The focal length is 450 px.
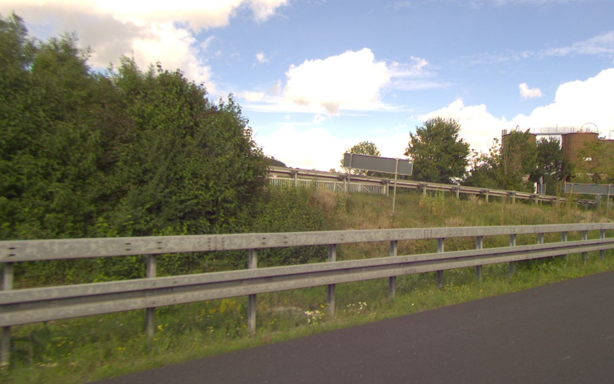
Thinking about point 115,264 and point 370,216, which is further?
point 370,216

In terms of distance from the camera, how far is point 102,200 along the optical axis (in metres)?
8.61

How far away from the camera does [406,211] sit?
51.7 ft

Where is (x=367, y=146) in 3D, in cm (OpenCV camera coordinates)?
(1045, -738, 7647)

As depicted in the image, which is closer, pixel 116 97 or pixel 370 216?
pixel 116 97

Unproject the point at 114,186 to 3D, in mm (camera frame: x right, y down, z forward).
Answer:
(-3338, -79, 8250)

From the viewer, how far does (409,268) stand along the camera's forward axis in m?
7.28

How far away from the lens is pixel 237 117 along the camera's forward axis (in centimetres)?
1029

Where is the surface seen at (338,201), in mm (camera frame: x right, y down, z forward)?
(1005, 276, 13909)

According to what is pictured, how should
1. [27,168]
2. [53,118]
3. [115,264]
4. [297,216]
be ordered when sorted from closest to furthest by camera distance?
[27,168] → [115,264] → [53,118] → [297,216]

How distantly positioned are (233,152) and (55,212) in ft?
11.0

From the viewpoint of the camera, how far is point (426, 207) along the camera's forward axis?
1600 centimetres

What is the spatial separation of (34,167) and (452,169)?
37445mm

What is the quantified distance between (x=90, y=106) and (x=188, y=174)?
2101 mm

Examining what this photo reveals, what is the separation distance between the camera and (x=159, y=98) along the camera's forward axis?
9.64 meters

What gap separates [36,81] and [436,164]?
114 feet

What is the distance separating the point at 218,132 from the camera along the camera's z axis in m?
9.84

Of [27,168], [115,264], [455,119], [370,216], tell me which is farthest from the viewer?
[455,119]

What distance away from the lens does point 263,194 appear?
1175 cm

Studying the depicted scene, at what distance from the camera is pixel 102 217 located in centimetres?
837

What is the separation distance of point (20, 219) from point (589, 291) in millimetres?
9808

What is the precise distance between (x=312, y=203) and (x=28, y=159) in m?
6.76

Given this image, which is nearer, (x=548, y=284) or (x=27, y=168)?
(x=27, y=168)
